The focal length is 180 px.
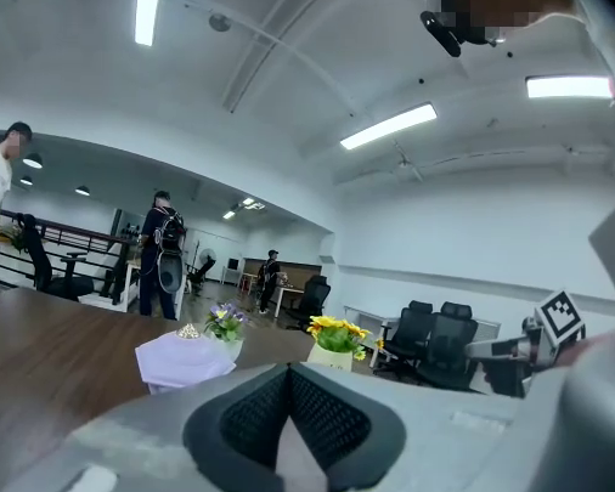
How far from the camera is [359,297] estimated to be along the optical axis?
10.610 ft

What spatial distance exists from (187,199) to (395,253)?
4988 mm

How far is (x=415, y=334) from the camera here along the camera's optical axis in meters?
2.081

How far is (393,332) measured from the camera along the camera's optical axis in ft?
8.296

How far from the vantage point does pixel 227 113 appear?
2.454m

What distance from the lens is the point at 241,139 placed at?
8.583ft

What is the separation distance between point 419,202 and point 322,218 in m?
1.717

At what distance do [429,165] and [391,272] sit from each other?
173.2 centimetres

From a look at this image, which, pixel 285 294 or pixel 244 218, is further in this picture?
pixel 244 218

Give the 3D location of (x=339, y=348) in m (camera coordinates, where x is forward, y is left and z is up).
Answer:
(0.439, -0.091, -0.266)

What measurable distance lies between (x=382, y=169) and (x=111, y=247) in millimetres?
4871

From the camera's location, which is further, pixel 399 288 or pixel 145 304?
pixel 399 288

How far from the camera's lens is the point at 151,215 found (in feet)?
4.861

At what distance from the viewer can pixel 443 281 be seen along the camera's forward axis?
2.317 m

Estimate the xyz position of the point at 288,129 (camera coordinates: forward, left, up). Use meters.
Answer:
(2.880, 0.271, 1.995)

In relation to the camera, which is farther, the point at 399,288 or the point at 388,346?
the point at 399,288

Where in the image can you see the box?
(186,358)

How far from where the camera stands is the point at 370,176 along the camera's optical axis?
321.6 centimetres
